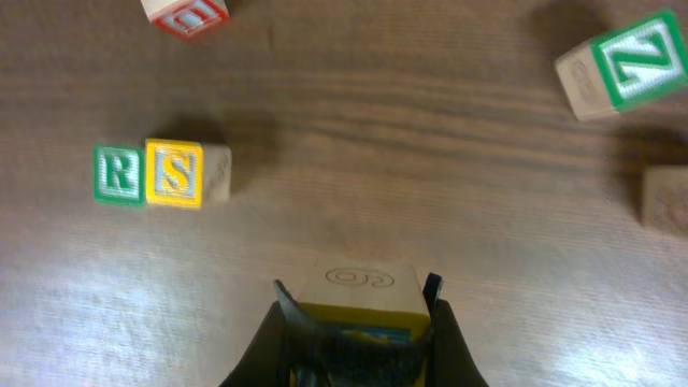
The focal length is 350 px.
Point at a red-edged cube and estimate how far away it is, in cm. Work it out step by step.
Location: (185, 16)
Opposite edges: (149, 19), (227, 19)
Size in pixels = 227 - 149 = 78 px
Real size: about 3.9 cm
Depth = focal length * real size / size in pixels = 350 * 3.9 / 78 = 17.5 cm
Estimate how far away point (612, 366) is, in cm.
17.9
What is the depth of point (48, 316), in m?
0.231
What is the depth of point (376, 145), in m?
0.186
